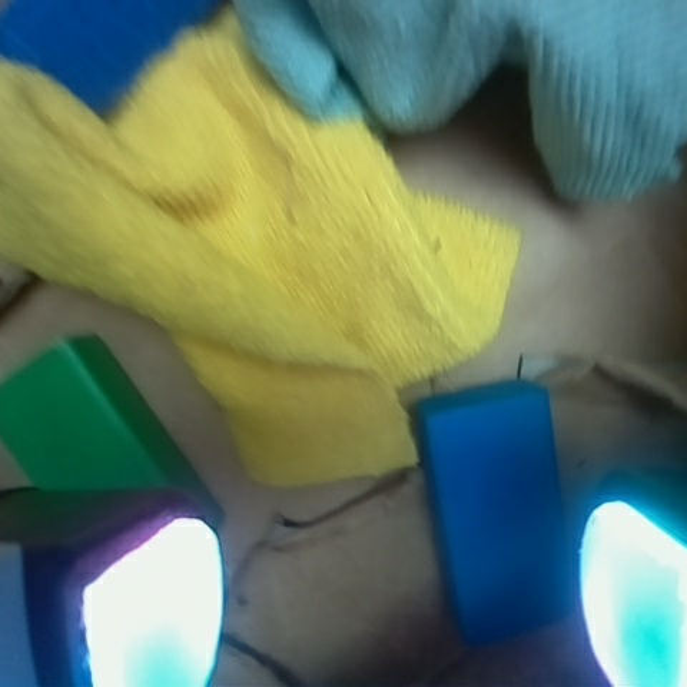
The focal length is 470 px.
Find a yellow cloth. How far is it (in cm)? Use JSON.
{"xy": [312, 285], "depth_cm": 11.5}
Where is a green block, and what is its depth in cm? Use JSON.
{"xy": [72, 415], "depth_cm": 10.9}
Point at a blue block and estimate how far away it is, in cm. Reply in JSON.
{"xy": [488, 451], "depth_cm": 10.7}
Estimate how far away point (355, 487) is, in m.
0.128
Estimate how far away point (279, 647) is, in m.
0.131
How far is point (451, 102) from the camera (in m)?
0.085
